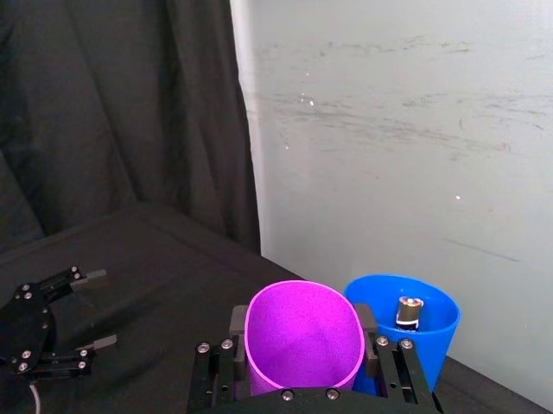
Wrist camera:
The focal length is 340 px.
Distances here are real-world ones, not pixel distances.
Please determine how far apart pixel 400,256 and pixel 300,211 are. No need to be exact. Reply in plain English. The real-world distance between pixel 400,256 and pixel 300,211 is approximately 28cm.
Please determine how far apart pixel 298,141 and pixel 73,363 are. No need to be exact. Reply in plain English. The real-world distance between pixel 298,141 and pixel 73,363 is approximately 64cm.
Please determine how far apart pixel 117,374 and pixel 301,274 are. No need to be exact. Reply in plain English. The real-world distance between pixel 117,374 and pixel 301,274 is approximately 68cm.
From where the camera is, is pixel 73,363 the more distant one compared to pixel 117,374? no
